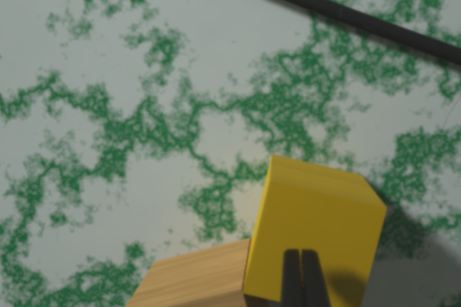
the block at (318, 223) along-axis offset from fingertips: 0.9 centimeters
closer to gripper tips (the block at (198, 289), the spot at (381, 106)): the block at (198, 289)
the block at (318, 223) alignment move from the gripper axis: 0.6 centimeters right; 0.4 centimeters up
